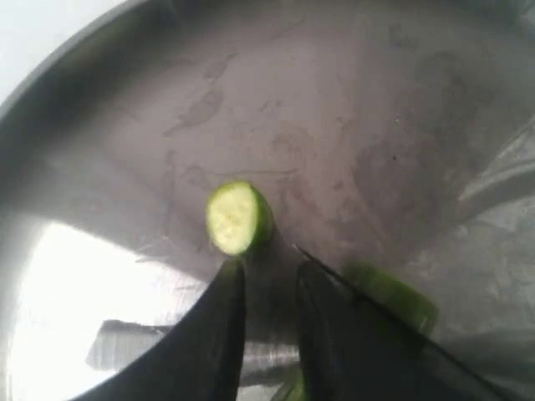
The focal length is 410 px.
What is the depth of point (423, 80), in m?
0.143
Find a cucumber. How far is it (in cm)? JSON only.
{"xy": [238, 212], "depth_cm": 12.3}
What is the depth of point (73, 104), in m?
0.140
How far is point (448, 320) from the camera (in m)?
0.131
